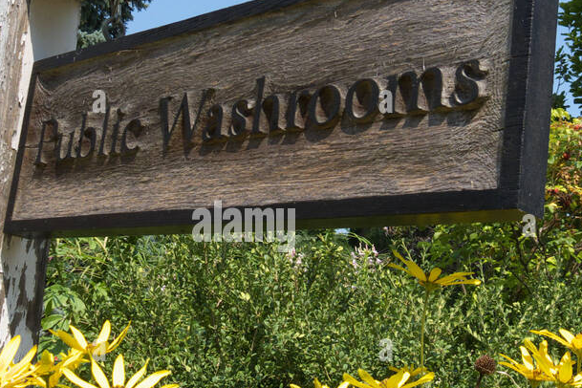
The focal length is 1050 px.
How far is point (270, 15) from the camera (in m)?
1.35
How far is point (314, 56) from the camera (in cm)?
128.7
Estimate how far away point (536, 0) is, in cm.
107.9
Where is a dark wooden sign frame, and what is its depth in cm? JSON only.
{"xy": [372, 209], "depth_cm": 117.9}
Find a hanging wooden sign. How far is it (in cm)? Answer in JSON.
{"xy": [310, 104], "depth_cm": 128.3}
